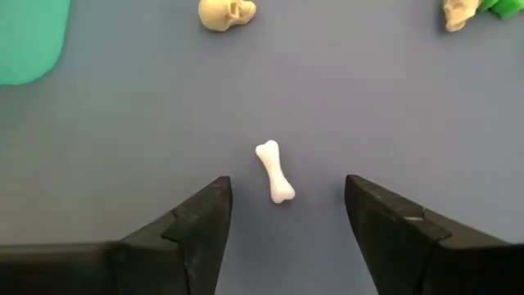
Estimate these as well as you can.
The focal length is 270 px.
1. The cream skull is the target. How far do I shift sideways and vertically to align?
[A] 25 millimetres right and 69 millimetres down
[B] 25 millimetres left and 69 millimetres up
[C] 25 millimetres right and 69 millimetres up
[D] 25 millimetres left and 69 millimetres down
[B] 25 millimetres left and 69 millimetres up
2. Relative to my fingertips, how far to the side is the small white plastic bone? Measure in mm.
4 millimetres left
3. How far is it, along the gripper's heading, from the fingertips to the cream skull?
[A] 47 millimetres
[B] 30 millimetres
[B] 30 millimetres
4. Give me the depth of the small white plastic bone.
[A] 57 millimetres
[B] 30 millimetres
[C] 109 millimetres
[C] 109 millimetres
